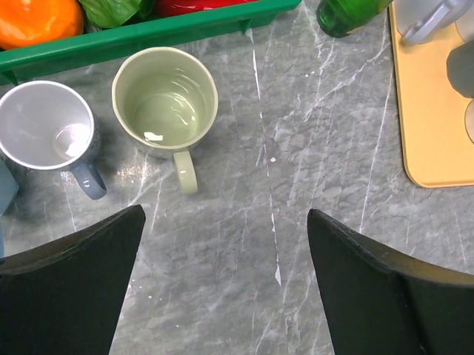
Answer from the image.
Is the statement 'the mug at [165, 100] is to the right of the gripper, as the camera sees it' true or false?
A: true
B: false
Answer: B
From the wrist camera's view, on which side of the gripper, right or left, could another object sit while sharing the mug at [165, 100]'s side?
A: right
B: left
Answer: B
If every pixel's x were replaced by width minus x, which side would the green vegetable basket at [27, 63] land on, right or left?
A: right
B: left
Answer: A
